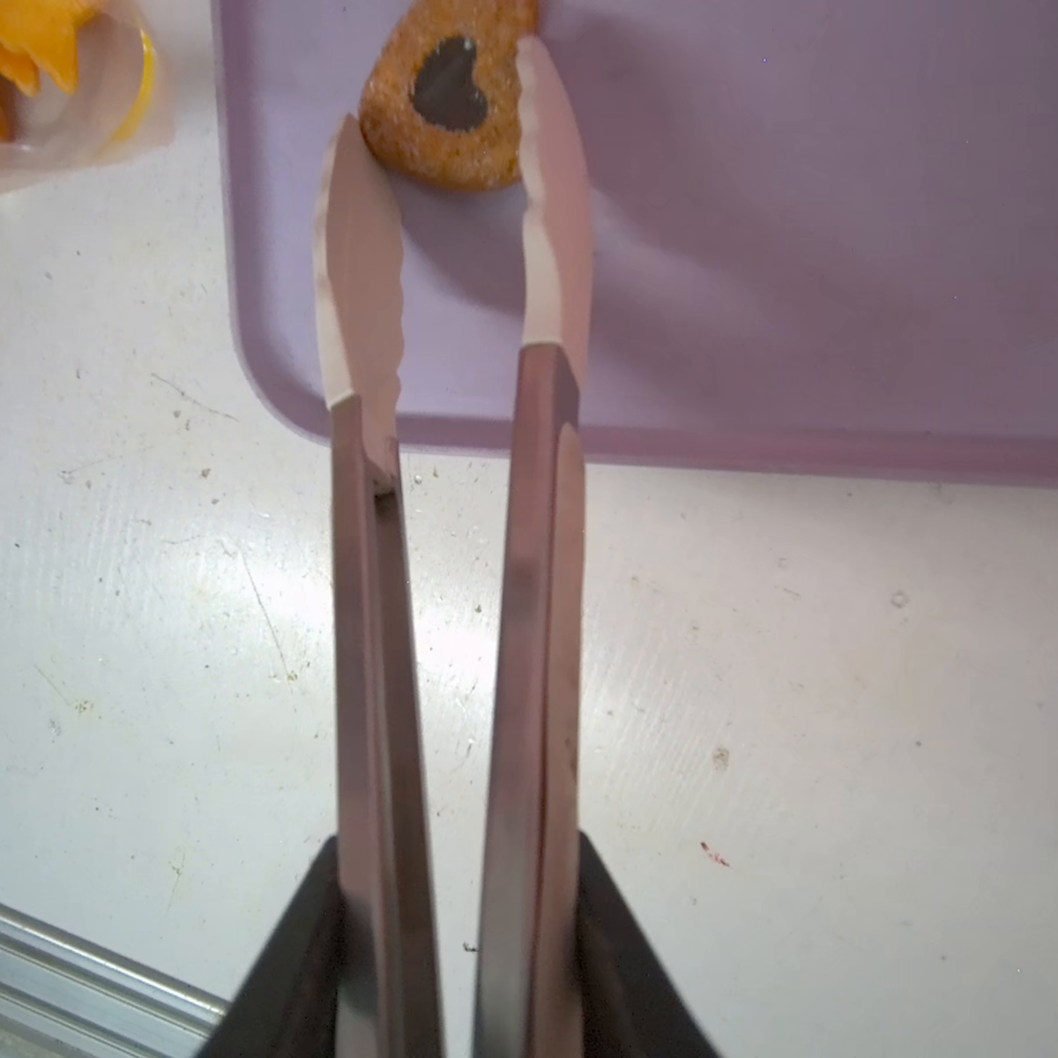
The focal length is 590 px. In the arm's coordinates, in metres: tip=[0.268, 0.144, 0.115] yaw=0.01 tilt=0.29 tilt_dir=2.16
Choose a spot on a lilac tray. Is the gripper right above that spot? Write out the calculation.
Lilac tray: pixel (969, 229)
Spot straight below the gripper: (470, 866)
Offset right in the picture ≈ 0.113 m
Offset up in the picture ≈ 0.108 m
Picture right, in the arm's axes = (cos(yaw), sin(yaw)) = (cos(0.01), sin(0.01)) = (1.000, 0.010)
Picture up, in the arm's axes = (-sin(yaw), cos(yaw)) = (-0.010, 1.000)
Move = offset right · picture right + offset up · picture up = 0.113 · (1.000, 0.010) + 0.108 · (-0.010, 1.000) = (0.112, 0.109) m
Target = tip + move = (0.268, 0.144) + (0.112, 0.109) = (0.380, 0.253) m
Distance to move = √(0.112² + 0.109²) = 0.156 m
Lined up (within 0.02 m)? 0.156 ≥ 0.02, so no
